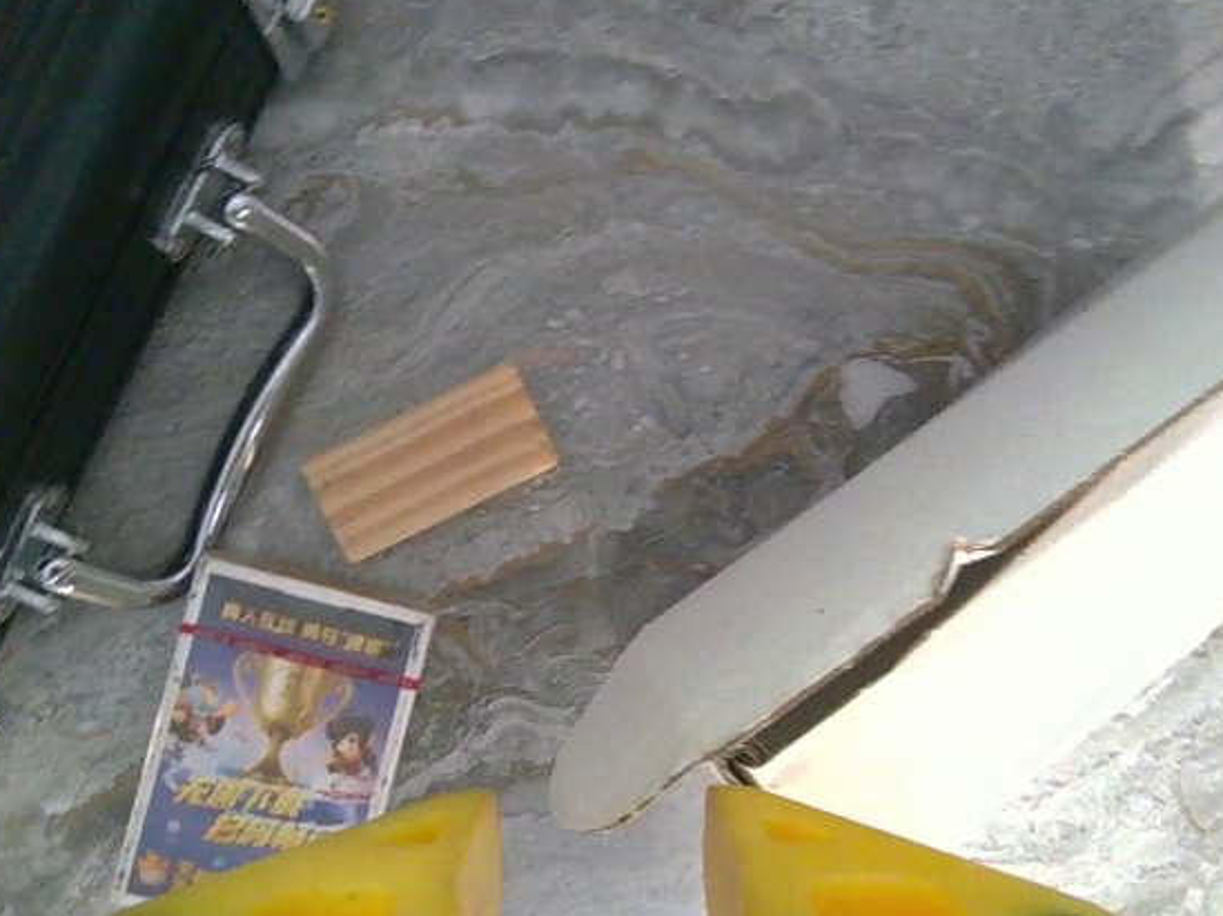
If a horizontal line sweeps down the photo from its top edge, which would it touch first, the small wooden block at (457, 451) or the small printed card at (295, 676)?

the small wooden block

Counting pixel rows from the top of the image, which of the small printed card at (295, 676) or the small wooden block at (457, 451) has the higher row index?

the small printed card

